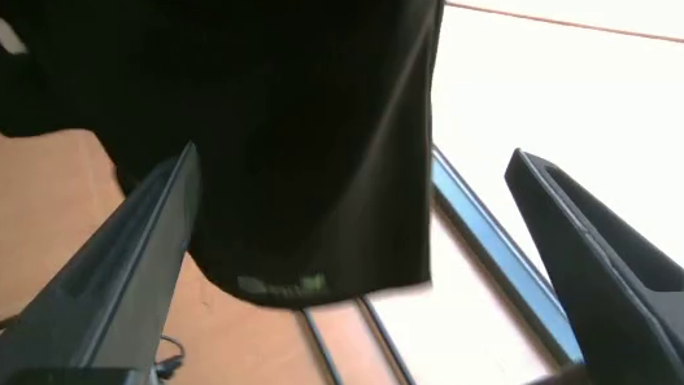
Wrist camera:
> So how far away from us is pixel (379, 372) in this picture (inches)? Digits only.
44.4
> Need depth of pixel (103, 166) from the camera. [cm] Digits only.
130.3
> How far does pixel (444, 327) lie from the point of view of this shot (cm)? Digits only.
121.4
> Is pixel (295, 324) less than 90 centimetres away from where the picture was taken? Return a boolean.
False
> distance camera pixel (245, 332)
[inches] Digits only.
44.4
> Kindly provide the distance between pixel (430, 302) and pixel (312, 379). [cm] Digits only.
40.1
